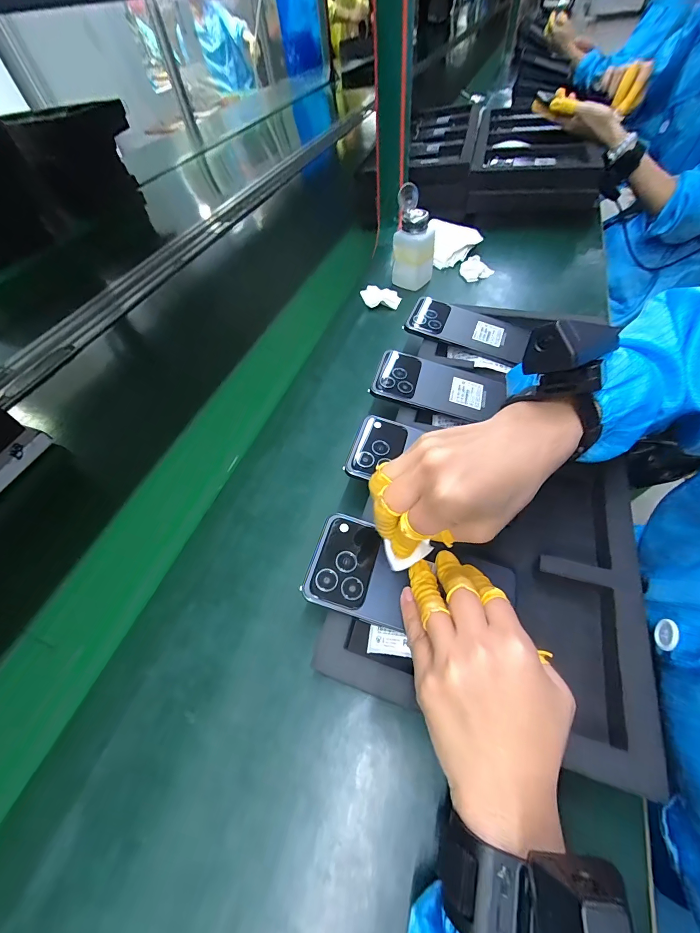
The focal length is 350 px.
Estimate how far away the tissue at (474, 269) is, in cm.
60.5
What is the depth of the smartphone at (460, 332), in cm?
47.1
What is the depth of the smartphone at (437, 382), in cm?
40.5
